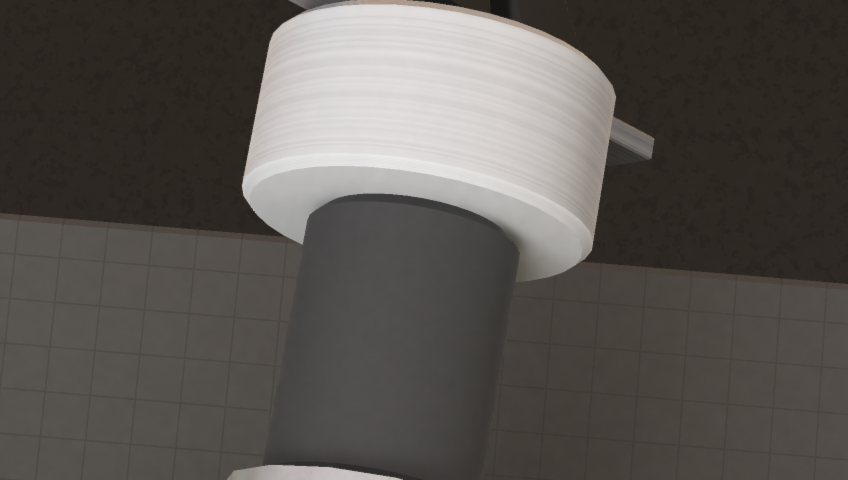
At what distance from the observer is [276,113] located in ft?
2.359

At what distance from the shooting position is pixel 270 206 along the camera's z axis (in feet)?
2.420

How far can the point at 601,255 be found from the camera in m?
1.676

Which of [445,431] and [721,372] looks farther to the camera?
[721,372]

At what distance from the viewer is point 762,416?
0.853 metres

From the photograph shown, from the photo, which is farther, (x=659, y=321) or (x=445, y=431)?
(x=659, y=321)

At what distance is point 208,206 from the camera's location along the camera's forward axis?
1.683 meters

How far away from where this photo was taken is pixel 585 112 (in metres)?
0.720

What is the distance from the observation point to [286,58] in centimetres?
72.3

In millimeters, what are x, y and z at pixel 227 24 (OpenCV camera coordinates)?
(-103, -113, 1699)

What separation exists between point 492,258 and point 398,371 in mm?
36

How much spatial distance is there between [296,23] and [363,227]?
0.050 meters

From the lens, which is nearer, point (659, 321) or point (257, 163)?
point (257, 163)

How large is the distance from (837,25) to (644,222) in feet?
0.478

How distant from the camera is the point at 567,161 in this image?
71.3 centimetres

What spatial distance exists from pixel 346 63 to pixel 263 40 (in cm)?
99.3

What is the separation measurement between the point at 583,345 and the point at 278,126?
0.168 meters

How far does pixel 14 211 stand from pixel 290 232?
37.29 inches

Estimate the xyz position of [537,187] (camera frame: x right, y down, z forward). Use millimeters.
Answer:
(25, -11, 705)

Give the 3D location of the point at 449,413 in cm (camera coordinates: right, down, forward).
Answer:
(0.6, 3.7, 70.1)

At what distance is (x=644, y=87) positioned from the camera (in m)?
1.691
